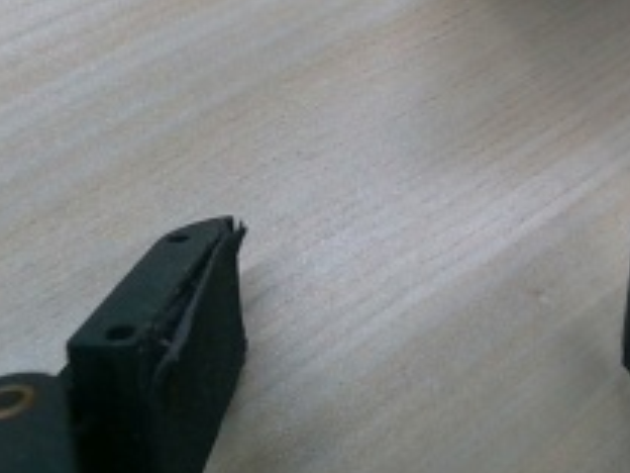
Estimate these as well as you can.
The real-world distance between the spot at pixel (x=243, y=298) and the spot at pixel (x=334, y=140) is approximately 3.4 centimeters.
The vector from the spot at pixel (x=116, y=395) to the spot at pixel (x=419, y=319) has a length of 5.8 centimeters.
The direct distance between the spot at pixel (x=25, y=77) and the spot at pixel (x=458, y=189) works out to 8.4 centimeters.
From the lens, the spot at pixel (x=116, y=395) is about 6.6 centimeters away.
Along the camera's viewing axis, the spot at pixel (x=162, y=59) is 13.0 centimeters out.
